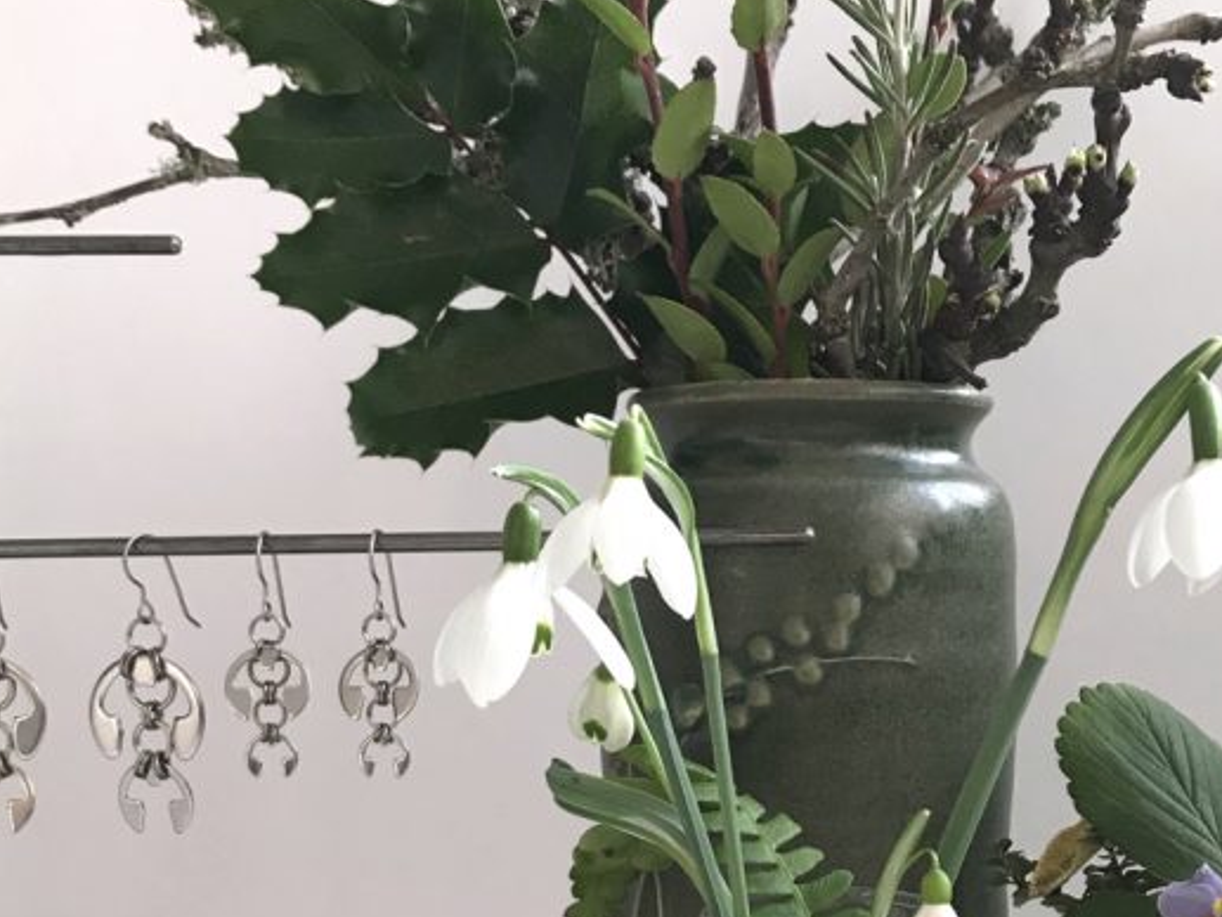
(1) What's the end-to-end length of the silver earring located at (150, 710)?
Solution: Somewhere around 47 mm.
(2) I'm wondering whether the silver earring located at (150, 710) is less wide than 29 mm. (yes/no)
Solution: Yes.
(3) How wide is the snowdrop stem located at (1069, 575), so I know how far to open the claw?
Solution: My estimate is 4 mm.
